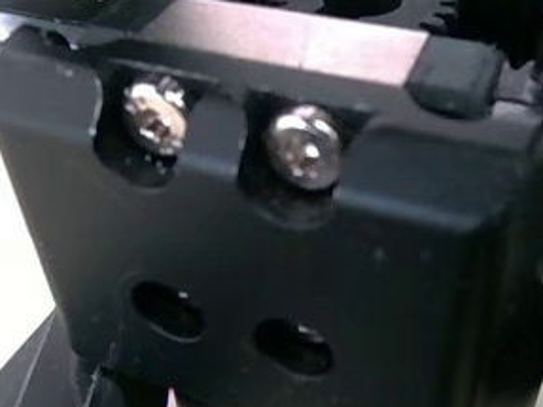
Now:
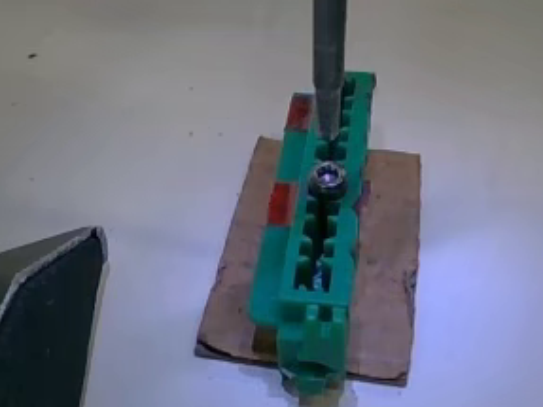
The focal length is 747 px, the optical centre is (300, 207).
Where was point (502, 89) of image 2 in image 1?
out of view
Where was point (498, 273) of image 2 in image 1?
out of view
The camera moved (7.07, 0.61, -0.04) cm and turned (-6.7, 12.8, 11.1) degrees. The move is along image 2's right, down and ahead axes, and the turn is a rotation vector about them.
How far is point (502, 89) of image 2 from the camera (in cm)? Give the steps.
Same point in image 1: out of view, so can't triangulate
Estimated depth ≈ 13.6 cm
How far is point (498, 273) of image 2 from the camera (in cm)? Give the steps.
Same point in image 1: out of view, so can't triangulate
Estimated depth ≈ 11.0 cm
